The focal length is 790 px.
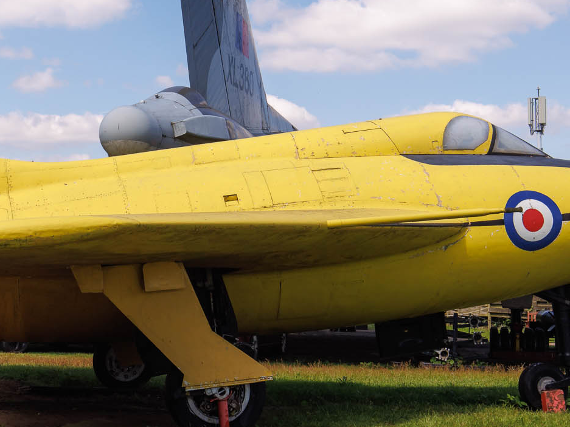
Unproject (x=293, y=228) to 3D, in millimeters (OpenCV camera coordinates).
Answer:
(65, 138, 7352)

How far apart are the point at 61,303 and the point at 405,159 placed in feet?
14.2

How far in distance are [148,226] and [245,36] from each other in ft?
46.7

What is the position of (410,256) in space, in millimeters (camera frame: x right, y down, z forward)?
(1372, 473, 9108)

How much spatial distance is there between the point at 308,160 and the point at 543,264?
2.92m

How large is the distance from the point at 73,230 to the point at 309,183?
344 cm

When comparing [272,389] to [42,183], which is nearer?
[42,183]

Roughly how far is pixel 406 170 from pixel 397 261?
1045 millimetres

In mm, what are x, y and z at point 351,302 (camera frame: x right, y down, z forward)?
(732, 1017, 9195)

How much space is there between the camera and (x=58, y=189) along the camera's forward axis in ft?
28.1

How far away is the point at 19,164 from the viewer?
8744 millimetres

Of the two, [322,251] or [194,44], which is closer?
[322,251]

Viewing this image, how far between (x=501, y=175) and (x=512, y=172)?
165 mm

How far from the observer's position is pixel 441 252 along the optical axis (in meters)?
9.15

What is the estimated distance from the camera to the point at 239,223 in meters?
6.92

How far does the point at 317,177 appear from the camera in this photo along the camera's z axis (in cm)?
898

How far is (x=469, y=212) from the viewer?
350 inches

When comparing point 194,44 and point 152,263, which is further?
point 194,44

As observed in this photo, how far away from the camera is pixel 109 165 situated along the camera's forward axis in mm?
8812

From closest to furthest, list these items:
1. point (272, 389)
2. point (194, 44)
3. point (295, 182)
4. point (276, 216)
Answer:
1. point (276, 216)
2. point (295, 182)
3. point (272, 389)
4. point (194, 44)

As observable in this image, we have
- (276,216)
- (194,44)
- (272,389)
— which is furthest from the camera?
(194,44)

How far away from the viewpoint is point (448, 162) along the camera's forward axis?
953cm

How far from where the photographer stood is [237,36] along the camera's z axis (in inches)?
734
